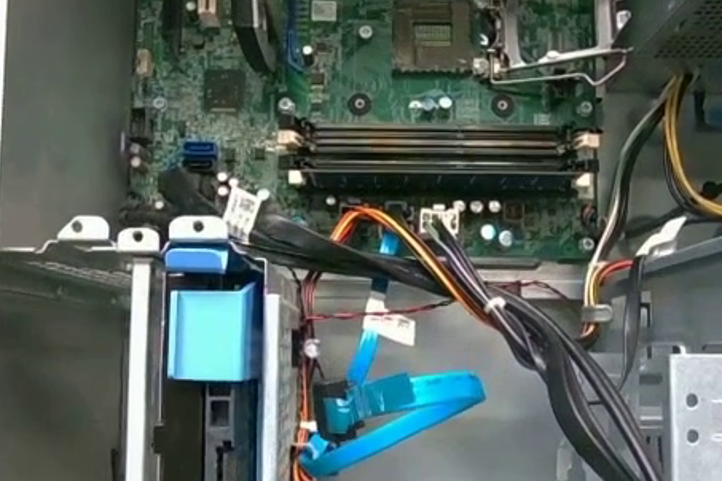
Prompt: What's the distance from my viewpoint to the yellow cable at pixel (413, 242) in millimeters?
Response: approx. 276 mm

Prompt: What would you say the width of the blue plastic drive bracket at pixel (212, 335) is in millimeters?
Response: approx. 27 mm

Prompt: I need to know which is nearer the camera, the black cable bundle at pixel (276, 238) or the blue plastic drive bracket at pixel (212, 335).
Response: the blue plastic drive bracket

